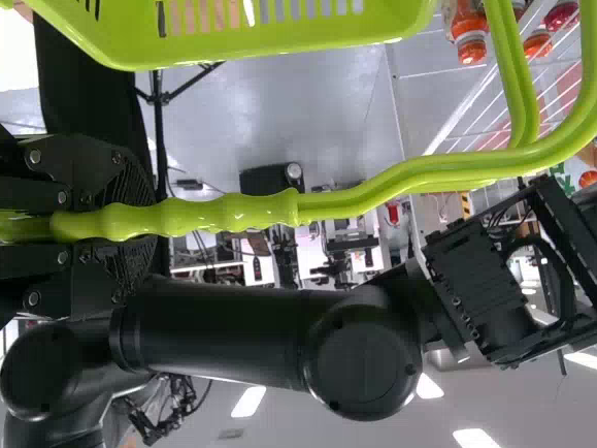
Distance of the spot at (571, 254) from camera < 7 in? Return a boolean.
False
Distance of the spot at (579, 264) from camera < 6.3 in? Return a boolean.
False
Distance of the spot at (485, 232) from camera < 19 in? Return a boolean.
True
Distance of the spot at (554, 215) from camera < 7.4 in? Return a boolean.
False
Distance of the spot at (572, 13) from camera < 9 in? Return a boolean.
False
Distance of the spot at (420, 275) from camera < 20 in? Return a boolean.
True
